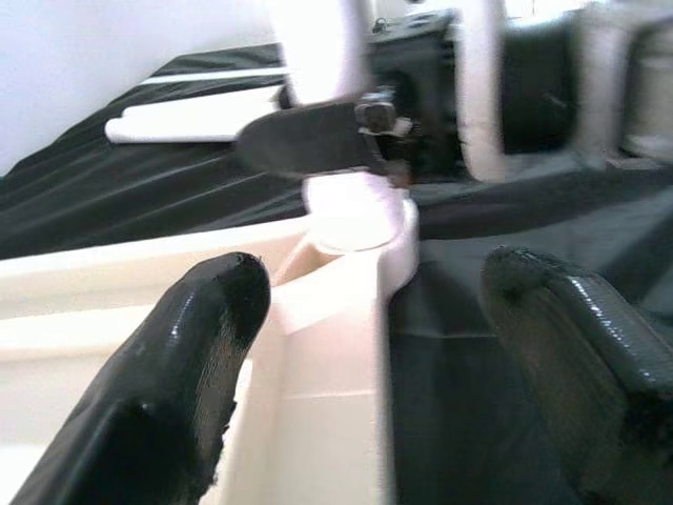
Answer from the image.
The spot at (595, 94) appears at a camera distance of 12 centimetres.
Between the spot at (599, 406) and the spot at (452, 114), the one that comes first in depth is the spot at (599, 406).
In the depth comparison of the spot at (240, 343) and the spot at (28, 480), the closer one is the spot at (28, 480).
